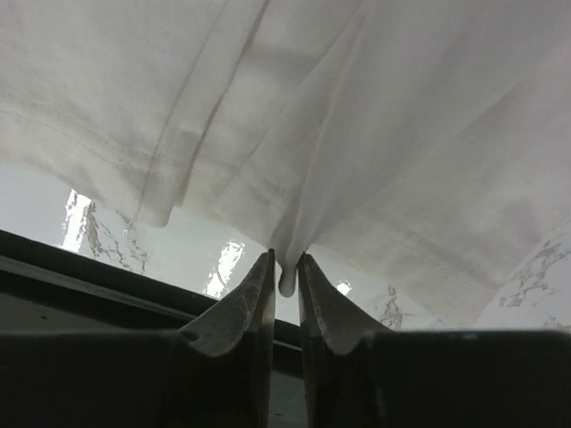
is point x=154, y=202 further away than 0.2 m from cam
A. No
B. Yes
A
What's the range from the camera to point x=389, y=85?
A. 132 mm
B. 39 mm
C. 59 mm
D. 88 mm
A
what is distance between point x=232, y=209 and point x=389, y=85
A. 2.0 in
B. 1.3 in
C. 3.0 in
C
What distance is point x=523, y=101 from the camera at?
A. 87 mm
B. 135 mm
B
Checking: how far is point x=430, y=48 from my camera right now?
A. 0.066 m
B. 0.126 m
B
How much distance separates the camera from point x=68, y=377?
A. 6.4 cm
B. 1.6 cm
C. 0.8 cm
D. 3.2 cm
D
